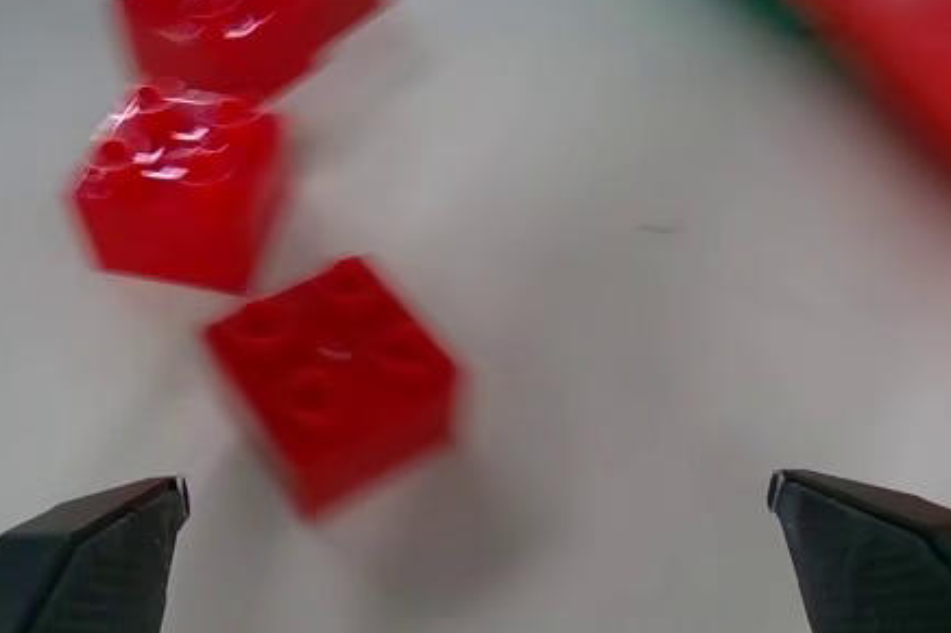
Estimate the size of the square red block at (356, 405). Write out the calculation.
Actual size ≈ 3.6 cm
Endpoints: (294, 286), (391, 470)
Size in the image = √((391 − 294)² + (470 − 286)²) = 208 px
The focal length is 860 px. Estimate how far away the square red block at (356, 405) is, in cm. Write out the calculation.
Depth = focal length × actual size / size in the image = 860 × 3.6 / 208 = 14.9 cm
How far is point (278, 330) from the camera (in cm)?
14.4
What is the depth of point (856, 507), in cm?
8.7
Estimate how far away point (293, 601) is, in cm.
14.2
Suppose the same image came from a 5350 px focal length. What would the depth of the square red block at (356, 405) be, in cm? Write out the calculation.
Depth = focal length × actual size / size in the image = 5350 × 3.6 / 208 = 92.6 cm
